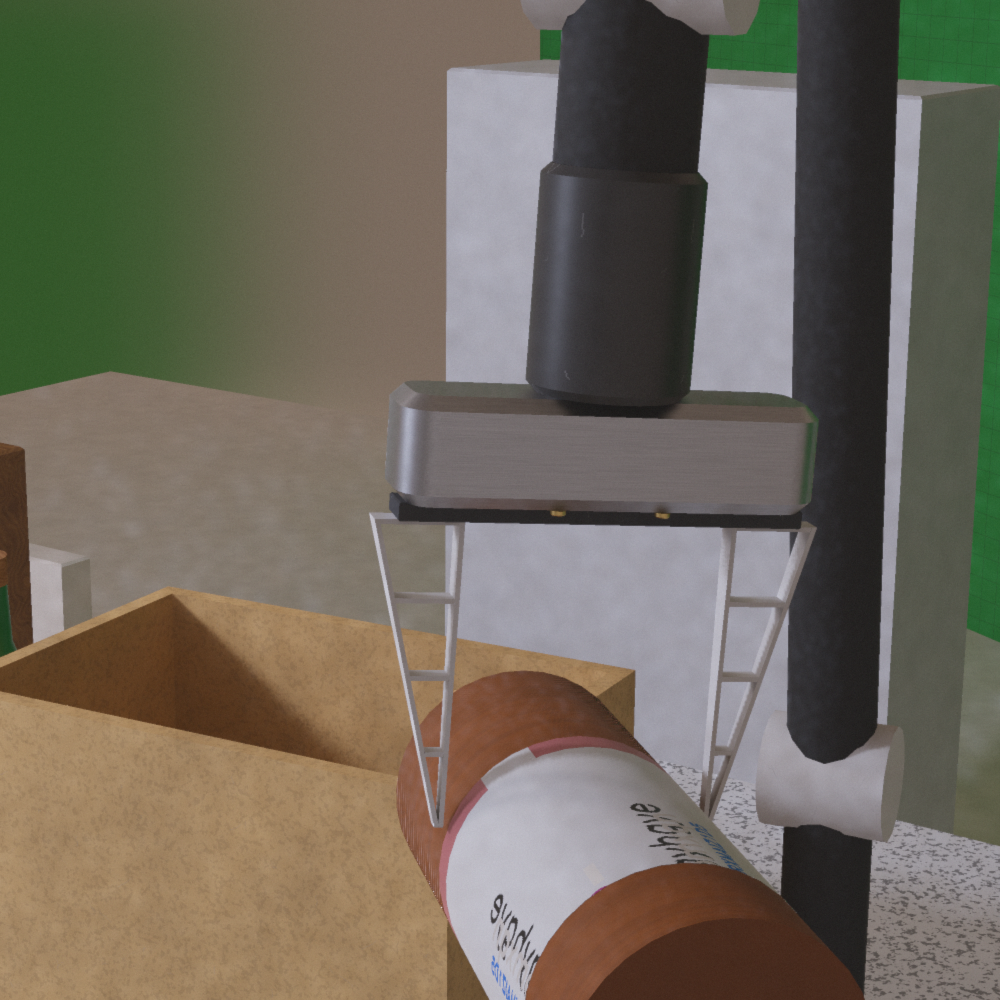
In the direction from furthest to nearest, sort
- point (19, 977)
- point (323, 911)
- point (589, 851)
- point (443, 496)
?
point (19, 977) > point (323, 911) > point (443, 496) > point (589, 851)

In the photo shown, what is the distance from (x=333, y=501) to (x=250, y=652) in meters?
4.74

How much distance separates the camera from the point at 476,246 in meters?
2.90

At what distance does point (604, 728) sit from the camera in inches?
29.75

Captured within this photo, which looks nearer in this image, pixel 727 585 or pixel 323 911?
pixel 727 585

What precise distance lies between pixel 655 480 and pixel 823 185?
1.176ft

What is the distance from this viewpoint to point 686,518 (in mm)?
723

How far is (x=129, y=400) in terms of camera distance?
7209 millimetres

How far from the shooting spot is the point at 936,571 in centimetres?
275.3

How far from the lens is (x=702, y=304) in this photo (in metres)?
2.73

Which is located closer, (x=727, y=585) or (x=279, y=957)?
(x=727, y=585)

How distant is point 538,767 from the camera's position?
0.72 meters

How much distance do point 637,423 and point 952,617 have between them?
2.19 meters

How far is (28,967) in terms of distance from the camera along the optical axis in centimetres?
116.4

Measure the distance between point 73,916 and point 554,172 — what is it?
59.3cm

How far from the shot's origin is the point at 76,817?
1.12 meters

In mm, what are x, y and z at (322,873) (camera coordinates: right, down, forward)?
(-83, 174, 1059)

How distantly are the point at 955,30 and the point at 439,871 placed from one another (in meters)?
4.35

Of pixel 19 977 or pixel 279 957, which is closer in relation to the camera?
pixel 279 957

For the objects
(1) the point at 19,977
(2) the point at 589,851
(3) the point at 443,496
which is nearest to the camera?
(2) the point at 589,851

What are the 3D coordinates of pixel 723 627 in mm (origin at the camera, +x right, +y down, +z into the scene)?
(73, 41, 738)

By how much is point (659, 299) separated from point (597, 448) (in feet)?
0.16

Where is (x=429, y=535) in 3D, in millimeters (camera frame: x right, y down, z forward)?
(-178, 89, 5710)
